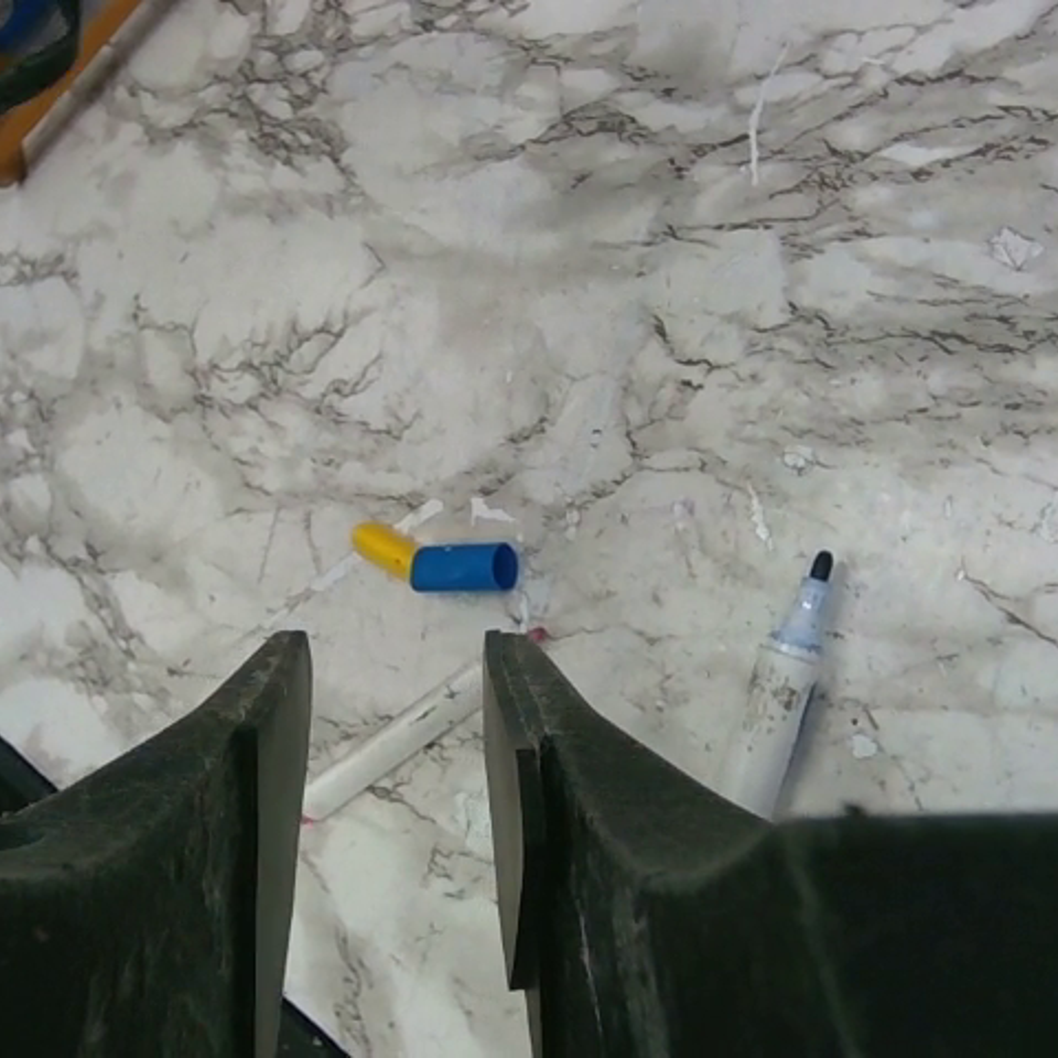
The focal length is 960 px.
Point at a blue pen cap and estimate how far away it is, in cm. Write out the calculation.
Location: (452, 567)
Endpoints: (411, 567), (519, 567)
Apparent size = 519 - 411 = 108 px
True size ≈ 3.4 cm
Distance from the camera = focal length × true size / apparent size = 960 × 3.4 / 108 = 30.2 cm
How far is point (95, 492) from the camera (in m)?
0.443
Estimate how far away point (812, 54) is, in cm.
26.5
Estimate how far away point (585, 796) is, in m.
0.083
